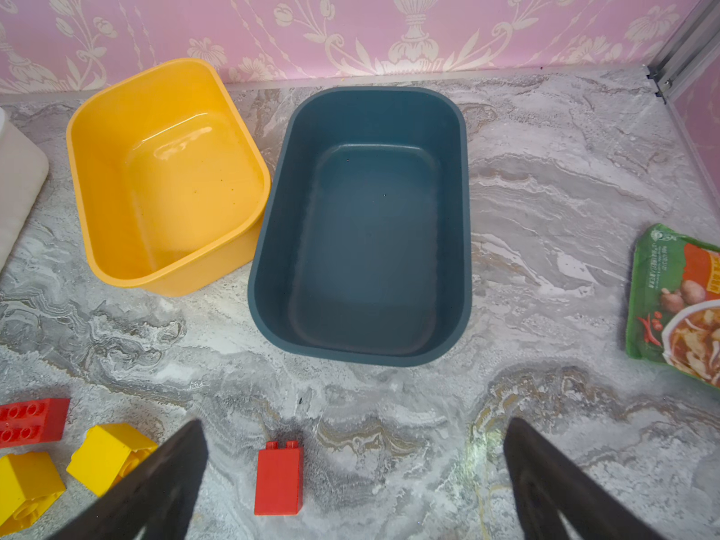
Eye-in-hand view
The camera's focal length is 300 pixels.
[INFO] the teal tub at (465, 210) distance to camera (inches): 9.3
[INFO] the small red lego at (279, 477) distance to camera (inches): 8.8
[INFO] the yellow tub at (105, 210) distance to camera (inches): 11.4
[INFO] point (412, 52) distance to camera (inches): 15.4
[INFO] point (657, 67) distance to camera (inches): 15.3
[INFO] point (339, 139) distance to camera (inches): 13.2
